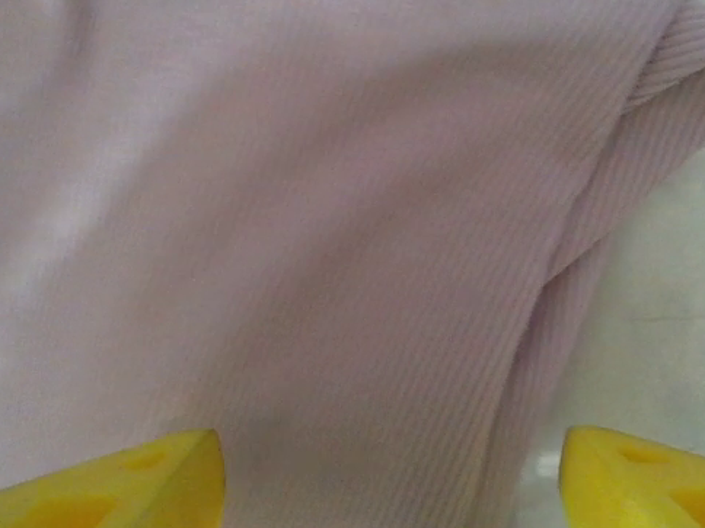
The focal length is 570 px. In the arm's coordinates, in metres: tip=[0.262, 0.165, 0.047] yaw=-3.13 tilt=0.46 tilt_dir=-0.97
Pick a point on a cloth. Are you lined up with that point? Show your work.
Cloth: at (286, 165)
Spot straight below the gripper: (410, 424)
Offset right in the image: about -0.026 m
Offset up in the image: about 0.049 m
Image right, in the arm's axes = (cos(yaw), sin(yaw)) = (cos(-3.13), sin(-3.13)) = (-1.000, -0.012)
Image up, in the arm's axes = (-sin(yaw), cos(yaw)) = (0.012, -1.000)
Move = offset right * image right + offset up * image up = -0.026 * (-1.000, -0.012) + 0.049 * (0.012, -1.000) = (0.027, -0.049) m
New position = tip + move = (0.262, 0.165) + (0.027, -0.049) = (0.289, 0.116) m
Distance to move = sqrt(0.027^2 + (-0.049)^2) = 0.056 m
Lined up (within 0.02 m)? 0.056 >= 0.02, so no
